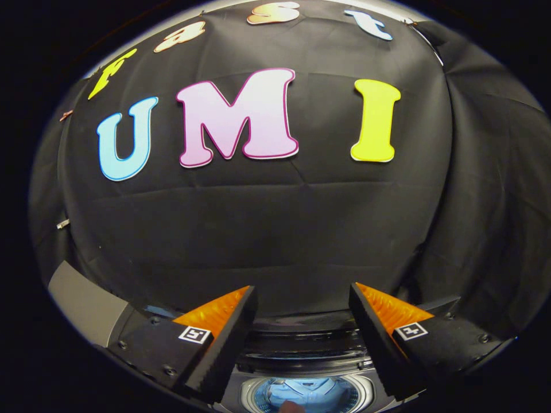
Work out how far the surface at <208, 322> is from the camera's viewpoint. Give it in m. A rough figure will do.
0.08
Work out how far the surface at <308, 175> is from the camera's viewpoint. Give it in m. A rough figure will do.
0.51
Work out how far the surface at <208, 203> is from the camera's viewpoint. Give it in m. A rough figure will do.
0.54
